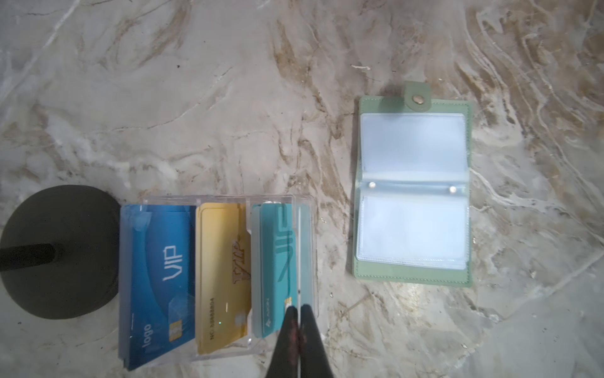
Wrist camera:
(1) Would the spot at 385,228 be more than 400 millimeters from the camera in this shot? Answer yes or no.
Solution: No
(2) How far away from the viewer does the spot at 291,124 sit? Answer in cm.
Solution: Somewhere near 20.6 centimeters.
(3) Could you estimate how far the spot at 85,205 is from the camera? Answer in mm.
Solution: Roughly 192 millimeters.
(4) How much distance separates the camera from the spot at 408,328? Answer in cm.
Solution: 19.3 centimeters from the camera.
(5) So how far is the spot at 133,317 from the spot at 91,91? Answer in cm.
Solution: Roughly 21.7 centimeters.
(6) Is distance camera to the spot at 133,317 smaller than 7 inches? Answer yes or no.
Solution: Yes
